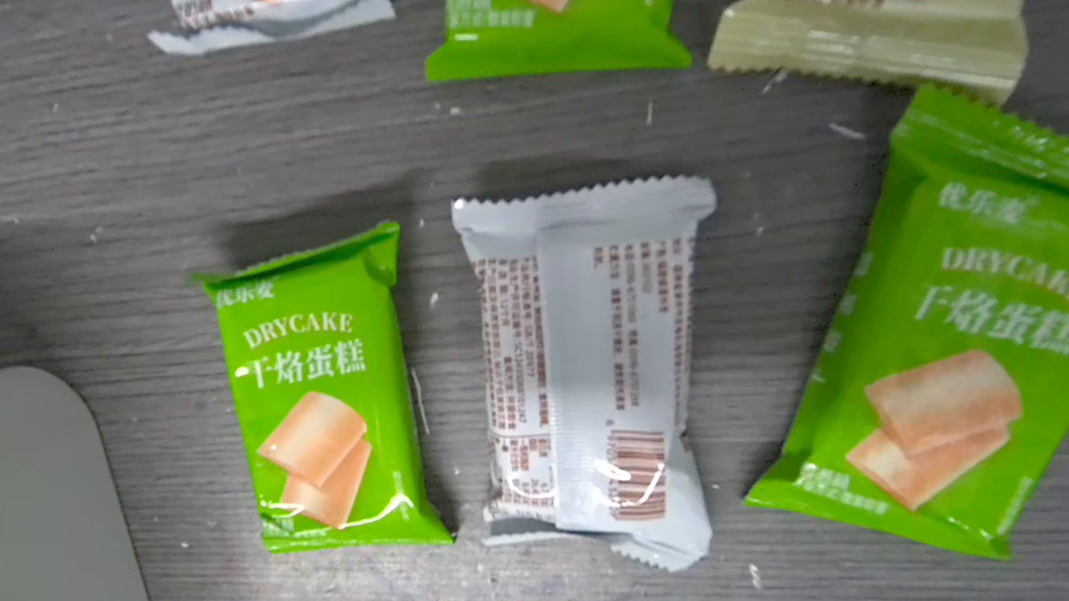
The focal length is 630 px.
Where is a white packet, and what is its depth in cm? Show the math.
Position in the image: (581, 260)
Endpoints: (579, 532), (584, 190)
Size in the image = sqrt((584 - 579)^2 + (532 - 190)^2) = 342 px
True size ≈ 7.3 cm
Distance = focal length * true size / size in the image = 630 * 7.3 / 342 = 13.4 cm
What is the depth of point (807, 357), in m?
0.14
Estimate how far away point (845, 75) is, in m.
0.13
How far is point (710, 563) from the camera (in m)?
0.16
